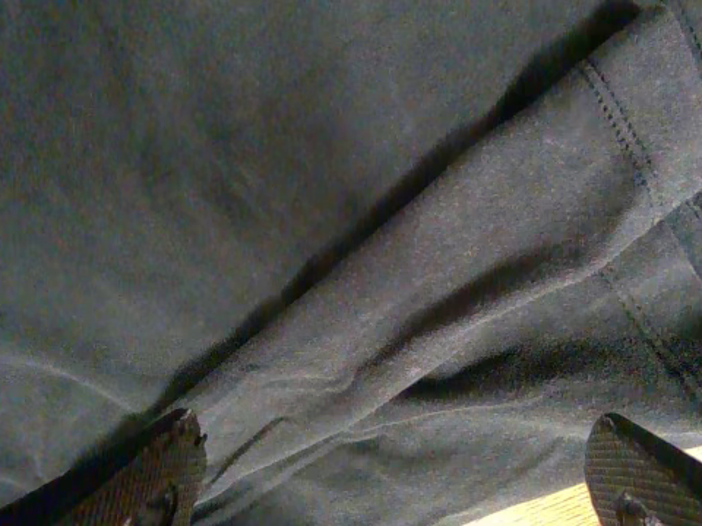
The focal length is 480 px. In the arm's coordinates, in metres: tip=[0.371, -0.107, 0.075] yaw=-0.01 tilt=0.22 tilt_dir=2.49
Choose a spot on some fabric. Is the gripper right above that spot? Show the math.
Fabric: at (404, 231)
Spot straight below the gripper: (435, 300)
Offset right in the picture ≈ -0.010 m
Offset up in the picture ≈ 0.025 m
Picture right, in the arm's axes = (cos(yaw), sin(yaw)) = (cos(-0.01), sin(-0.01)) = (1.000, -0.010)
Picture up, in the arm's axes = (-sin(yaw), cos(yaw)) = (0.010, 1.000)
Move = offset right × picture right + offset up × picture up = -0.010 × (1.000, -0.010) + 0.025 × (0.010, 1.000) = (-0.010, 0.025) m
New position = tip + move = (0.371, -0.107) + (-0.010, 0.025) = (0.361, -0.082) m
Length of the move = √((-0.010)² + 0.025²) = 0.027 m
Lined up (within 0.02 m)? 0.027 ≥ 0.02, so no
